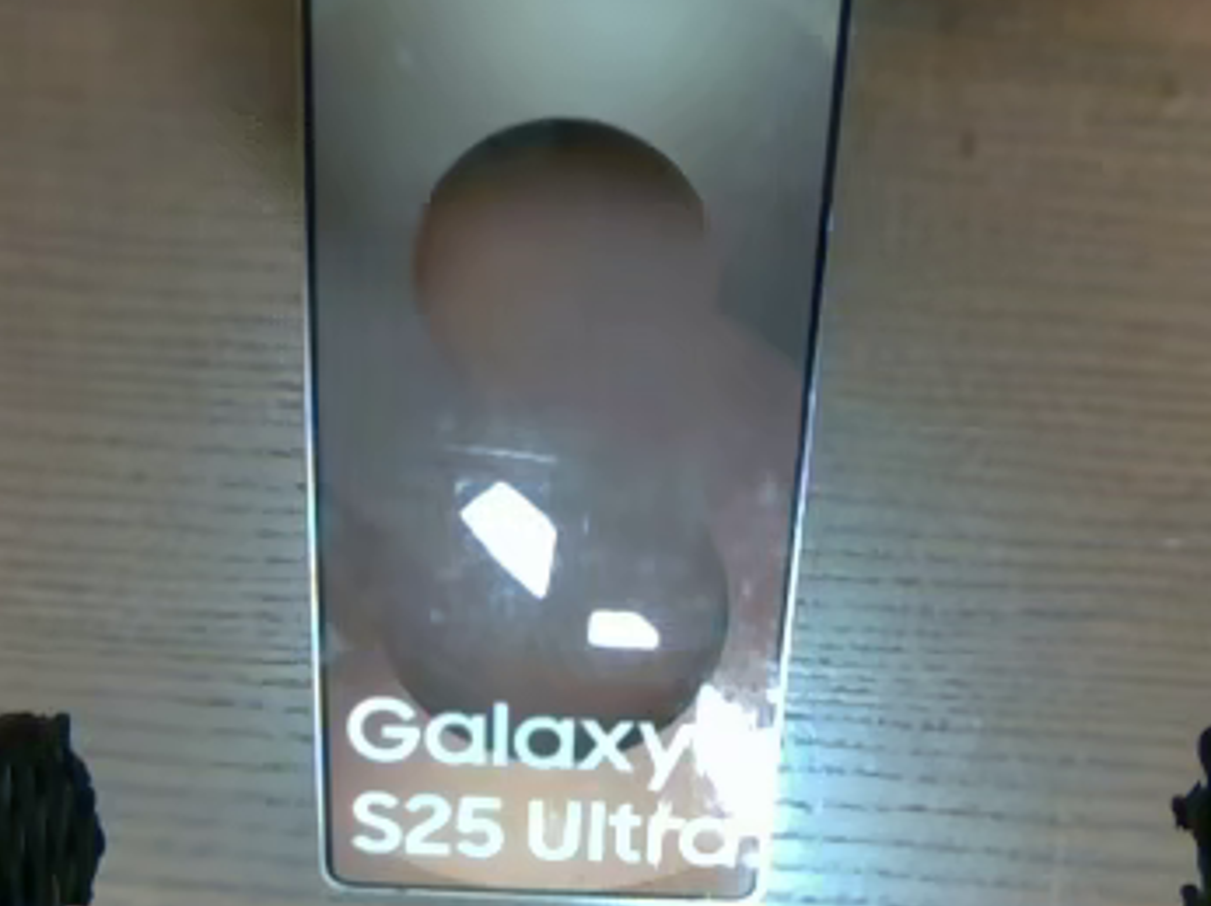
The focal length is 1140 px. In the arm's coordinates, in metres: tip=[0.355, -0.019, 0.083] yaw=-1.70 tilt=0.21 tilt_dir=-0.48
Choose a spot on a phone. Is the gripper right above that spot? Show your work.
Phone: pixel (572, 57)
Going straight down, the gripper lands at: (617, 465)
Error right in the picture ≈ -0.007 m
Error up in the picture ≈ 0.061 m
Picture right, in the arm's axes = (cos(yaw), sin(yaw)) = (cos(-1.70), sin(-1.70)) = (-0.129, -0.992)
Picture up, in the arm's axes = (-sin(yaw), cos(yaw)) = (0.992, -0.129)
Move = error right × picture right + error up × picture up = -0.007 × (-0.129, -0.992) + 0.061 × (0.992, -0.129) = (0.061, -0.001) m
Target = tip + move = (0.355, -0.019) + (0.061, -0.001) = (0.416, -0.020) m
Length of the move = √(0.061² + (-0.001)²) = 0.061 m
Lined up (within 0.02 m)? 0.061 ≥ 0.02, so no
